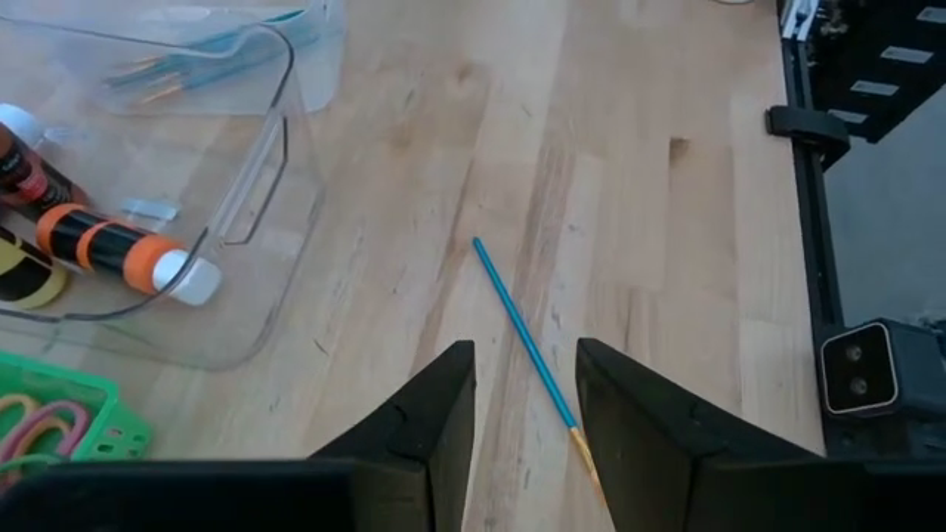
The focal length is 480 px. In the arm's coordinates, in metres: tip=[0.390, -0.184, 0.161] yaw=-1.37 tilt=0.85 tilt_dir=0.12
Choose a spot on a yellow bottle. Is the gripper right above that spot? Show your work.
Yellow bottle: pixel (34, 278)
Where the gripper would land: (472, 455)
Gap right in the picture ≈ -0.250 m
Gap up in the picture ≈ 0.091 m
Picture right, in the arm's axes = (cos(yaw), sin(yaw)) = (cos(-1.37), sin(-1.37)) = (0.199, -0.980)
Picture up, in the arm's axes = (-sin(yaw), cos(yaw)) = (0.980, 0.199)
Move = gap right × picture right + gap up × picture up = -0.250 × (0.199, -0.980) + 0.091 × (0.980, 0.199) = (0.039, 0.263) m
Target = tip + move = (0.390, -0.184) + (0.039, 0.263) = (0.429, 0.079) m
Distance to move = √(0.039² + 0.263²) = 0.266 m
Lined up (within 0.02 m)? 0.266 ≥ 0.02, so no
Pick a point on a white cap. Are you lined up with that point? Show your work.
White cap: pixel (204, 281)
Where the gripper would land: (472, 455)
Gap right in the picture ≈ -0.154 m
Gap up in the picture ≈ 0.090 m
Picture right, in the arm's axes = (cos(yaw), sin(yaw)) = (cos(-1.37), sin(-1.37)) = (0.199, -0.980)
Picture up, in the arm's axes = (-sin(yaw), cos(yaw)) = (0.980, 0.199)
Move = gap right × picture right + gap up × picture up = -0.154 × (0.199, -0.980) + 0.090 × (0.980, 0.199) = (0.058, 0.169) m
Target = tip + move = (0.390, -0.184) + (0.058, 0.169) = (0.448, -0.015) m
Distance to move = √(0.058² + 0.169²) = 0.179 m
Lined up (within 0.02 m)? 0.179 ≥ 0.02, so no
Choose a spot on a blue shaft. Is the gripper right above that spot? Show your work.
Blue shaft: pixel (478, 243)
Where the gripper would land: (472, 455)
Gap right in the picture ≈ 0.004 m
Gap up in the picture ≈ 0.130 m
Picture right, in the arm's axes = (cos(yaw), sin(yaw)) = (cos(-1.37), sin(-1.37)) = (0.199, -0.980)
Picture up, in the arm's axes = (-sin(yaw), cos(yaw)) = (0.980, 0.199)
Move = gap right × picture right + gap up × picture up = 0.004 × (0.199, -0.980) + 0.130 × (0.980, 0.199) = (0.128, 0.022) m
Target = tip + move = (0.390, -0.184) + (0.128, 0.022) = (0.518, -0.162) m
Distance to move = √(0.128² + 0.022²) = 0.130 m
Lined up (within 0.02 m)? 0.130 ≥ 0.02, so no
